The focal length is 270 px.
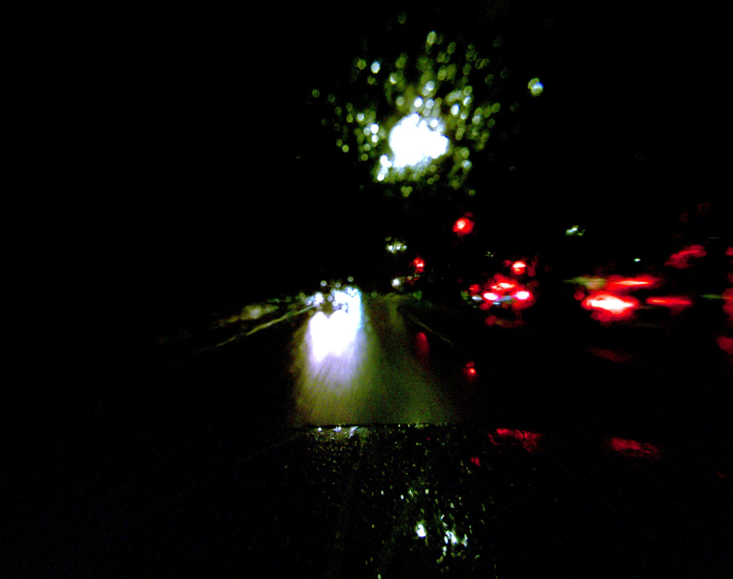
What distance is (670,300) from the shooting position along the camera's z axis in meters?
5.63

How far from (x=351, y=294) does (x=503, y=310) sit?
24.6 metres

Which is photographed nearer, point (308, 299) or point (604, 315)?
point (604, 315)

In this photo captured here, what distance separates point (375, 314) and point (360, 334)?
19.3ft

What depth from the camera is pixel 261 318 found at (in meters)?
13.6

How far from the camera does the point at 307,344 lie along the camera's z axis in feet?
26.3

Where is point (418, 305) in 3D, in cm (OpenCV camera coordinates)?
(351, 109, 1820)

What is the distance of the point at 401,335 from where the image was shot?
343 inches

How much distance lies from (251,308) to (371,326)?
6.20 m

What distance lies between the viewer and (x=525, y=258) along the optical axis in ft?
75.2

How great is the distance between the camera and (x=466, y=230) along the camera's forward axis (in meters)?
21.9

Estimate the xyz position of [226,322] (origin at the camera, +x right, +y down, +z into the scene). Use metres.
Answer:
(-5.54, 1.29, 10.35)

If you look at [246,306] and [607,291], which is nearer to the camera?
[607,291]

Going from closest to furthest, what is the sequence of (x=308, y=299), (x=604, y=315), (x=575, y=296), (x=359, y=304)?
1. (x=604, y=315)
2. (x=575, y=296)
3. (x=359, y=304)
4. (x=308, y=299)

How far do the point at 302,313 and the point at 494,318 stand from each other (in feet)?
38.7

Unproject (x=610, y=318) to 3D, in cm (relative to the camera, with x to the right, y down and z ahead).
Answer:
(551, 65, 606)

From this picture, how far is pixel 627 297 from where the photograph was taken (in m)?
6.10

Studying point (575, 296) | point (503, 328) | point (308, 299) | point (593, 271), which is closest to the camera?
point (575, 296)

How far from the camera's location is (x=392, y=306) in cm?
2013

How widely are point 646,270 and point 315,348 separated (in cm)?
6976

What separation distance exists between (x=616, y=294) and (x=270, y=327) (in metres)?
11.9

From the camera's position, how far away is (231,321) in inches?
415

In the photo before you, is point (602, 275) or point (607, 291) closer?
point (607, 291)
